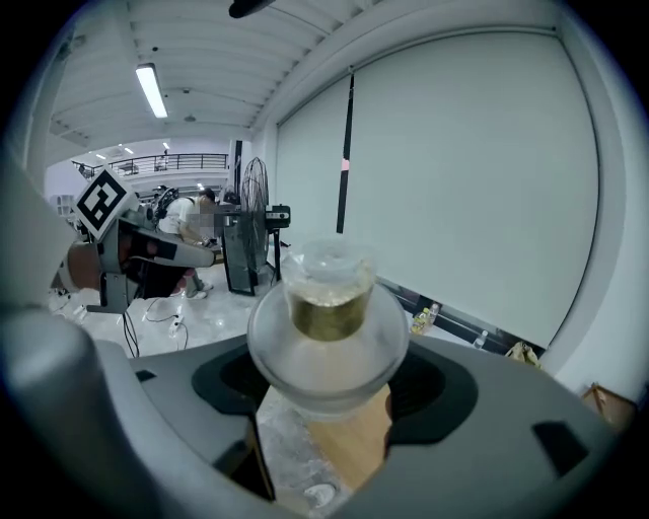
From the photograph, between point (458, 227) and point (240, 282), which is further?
point (240, 282)

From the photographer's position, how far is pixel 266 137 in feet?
6.98

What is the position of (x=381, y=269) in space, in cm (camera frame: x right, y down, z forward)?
(41.9, 7.9, 115.9)

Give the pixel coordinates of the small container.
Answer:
(328, 329)

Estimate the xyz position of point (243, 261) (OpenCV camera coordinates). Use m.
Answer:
(-1.023, 0.024, 1.735)

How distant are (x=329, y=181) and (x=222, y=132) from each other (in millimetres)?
3150

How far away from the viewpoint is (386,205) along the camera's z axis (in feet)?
3.39

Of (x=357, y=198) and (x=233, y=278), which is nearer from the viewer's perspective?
(x=357, y=198)

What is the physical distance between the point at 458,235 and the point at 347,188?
3.096 ft

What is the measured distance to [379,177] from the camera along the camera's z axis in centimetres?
102.9

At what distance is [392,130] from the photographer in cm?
85.6

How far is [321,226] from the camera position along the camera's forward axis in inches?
63.98

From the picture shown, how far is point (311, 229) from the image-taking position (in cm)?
178.0

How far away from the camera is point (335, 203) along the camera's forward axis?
1420mm

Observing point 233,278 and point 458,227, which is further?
point 233,278

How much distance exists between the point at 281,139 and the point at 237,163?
168.80 inches

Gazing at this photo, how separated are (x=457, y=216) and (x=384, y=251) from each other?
0.55m

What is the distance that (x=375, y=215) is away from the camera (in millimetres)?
1119
